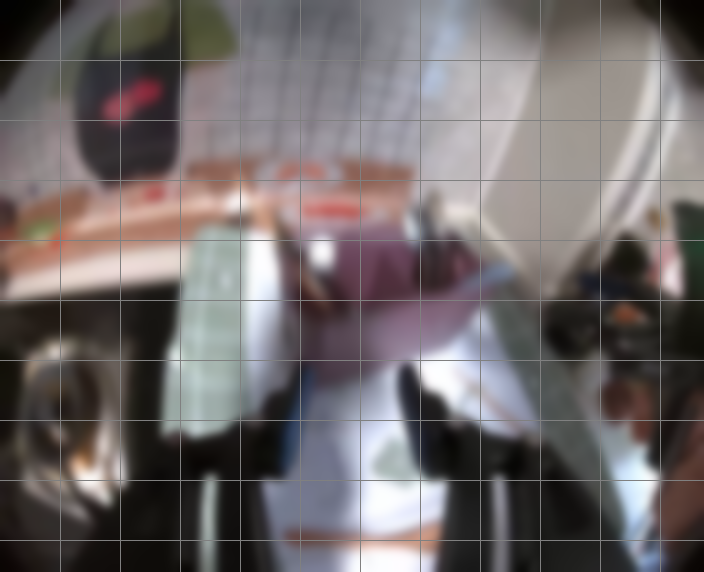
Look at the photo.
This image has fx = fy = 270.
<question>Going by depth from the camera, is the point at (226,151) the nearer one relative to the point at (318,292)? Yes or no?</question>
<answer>no</answer>
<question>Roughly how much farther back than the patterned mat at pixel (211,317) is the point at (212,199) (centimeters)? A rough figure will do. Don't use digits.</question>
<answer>six centimetres</answer>
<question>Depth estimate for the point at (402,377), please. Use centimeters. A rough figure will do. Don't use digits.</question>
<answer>ten centimetres</answer>
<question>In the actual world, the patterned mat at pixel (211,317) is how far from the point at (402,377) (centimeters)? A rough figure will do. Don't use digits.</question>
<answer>twenty-two centimetres</answer>
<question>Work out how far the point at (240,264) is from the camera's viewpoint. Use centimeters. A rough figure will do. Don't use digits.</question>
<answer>thirty-one centimetres</answer>
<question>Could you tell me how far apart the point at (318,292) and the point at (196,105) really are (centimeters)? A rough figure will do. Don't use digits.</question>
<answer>twenty-six centimetres</answer>
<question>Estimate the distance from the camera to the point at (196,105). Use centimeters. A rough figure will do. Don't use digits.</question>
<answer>twenty-one centimetres</answer>
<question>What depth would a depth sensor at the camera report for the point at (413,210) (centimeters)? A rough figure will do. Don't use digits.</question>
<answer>twenty-five centimetres</answer>
